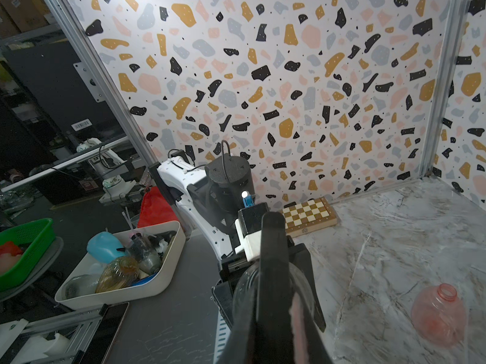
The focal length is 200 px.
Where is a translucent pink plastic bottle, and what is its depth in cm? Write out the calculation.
Position in the image: (439, 311)
Opposite edges: (415, 329), (463, 304)
Apparent size = sqrt((463 - 415)^2 + (329 - 304)^2) = 54 px
Physical size ≈ 11.1 cm
Depth = focal length * physical size / apparent size = 200 * 11.1 / 54 = 41.1 cm
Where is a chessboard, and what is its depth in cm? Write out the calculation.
Position in the image: (309, 216)
Opposite edges: (304, 202), (313, 231)
Apparent size = sqrt((313 - 304)^2 + (231 - 202)^2) = 30 px
Physical size ≈ 11.8 cm
Depth = focal length * physical size / apparent size = 200 * 11.8 / 30 = 78.7 cm
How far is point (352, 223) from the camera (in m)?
0.71
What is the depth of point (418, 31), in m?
0.62
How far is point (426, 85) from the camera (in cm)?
69.6
